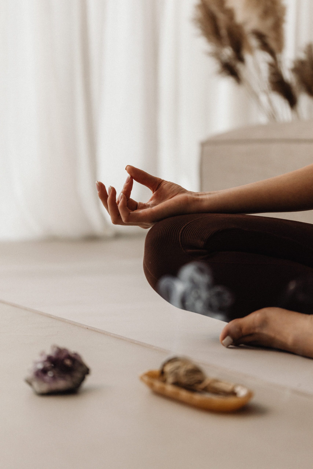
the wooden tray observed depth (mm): 950
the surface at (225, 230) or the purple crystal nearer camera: purple crystal
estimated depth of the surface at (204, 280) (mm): 1206
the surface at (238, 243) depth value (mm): 1194
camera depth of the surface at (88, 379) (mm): 1014
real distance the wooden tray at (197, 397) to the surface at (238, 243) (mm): 307
